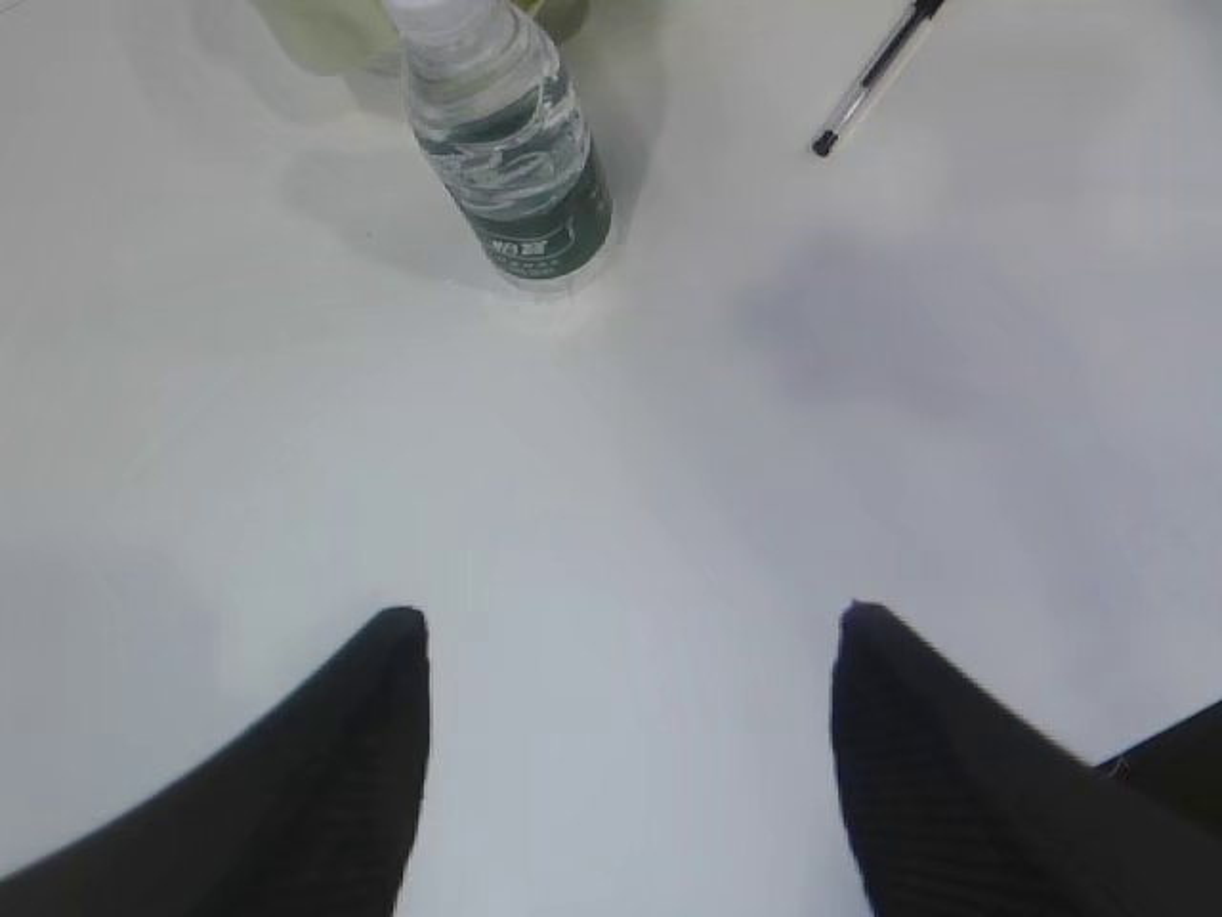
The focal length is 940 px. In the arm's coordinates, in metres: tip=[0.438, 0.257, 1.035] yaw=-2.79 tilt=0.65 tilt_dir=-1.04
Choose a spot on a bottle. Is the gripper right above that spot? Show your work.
Bottle: at (508, 144)
Where the gripper would land: (710, 683)
Error right in the image ~ -0.058 m
Error up in the image ~ 0.170 m
Image right, in the arm's axes = (cos(yaw), sin(yaw)) = (cos(-2.79), sin(-2.79)) = (-0.939, -0.344)
Image up, in the arm's axes = (-sin(yaw), cos(yaw)) = (0.344, -0.939)
Move = error right * image right + error up * image up = -0.058 * (-0.939, -0.344) + 0.170 * (0.344, -0.939) = (0.113, -0.140) m
Target = tip + move = (0.438, 0.257) + (0.113, -0.140) = (0.551, 0.117) m
Length of the move = sqrt(0.113**2 + (-0.140)**2) = 0.180 m
Lined up (within 0.02 m)? 0.180 >= 0.02, so no
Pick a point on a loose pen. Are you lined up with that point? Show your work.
Loose pen: at (873, 75)
Where the gripper would land: (710, 683)
Error right in the image ~ 0.079 m
Error up in the image ~ 0.267 m
Image right, in the arm's axes = (cos(yaw), sin(yaw)) = (cos(-2.79), sin(-2.79)) = (-0.939, -0.344)
Image up, in the arm's axes = (-sin(yaw), cos(yaw)) = (0.344, -0.939)
Move = error right * image right + error up * image up = 0.079 * (-0.939, -0.344) + 0.267 * (0.344, -0.939) = (0.018, -0.278) m
Target = tip + move = (0.438, 0.257) + (0.018, -0.278) = (0.456, -0.021) m
Length of the move = sqrt(0.018**2 + (-0.278)**2) = 0.279 m
Lined up (within 0.02 m)? 0.279 >= 0.02, so no
